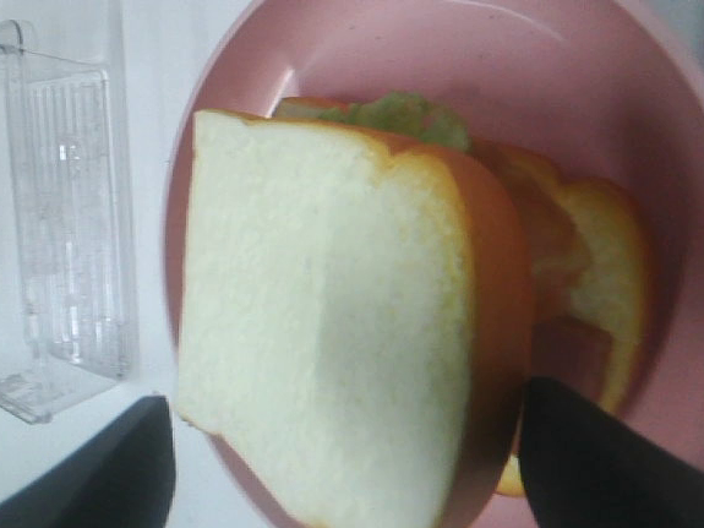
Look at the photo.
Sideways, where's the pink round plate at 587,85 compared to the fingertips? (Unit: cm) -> right: 6.8 cm
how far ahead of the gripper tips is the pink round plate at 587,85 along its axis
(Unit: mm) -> about 69 mm
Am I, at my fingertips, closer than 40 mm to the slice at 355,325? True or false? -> true
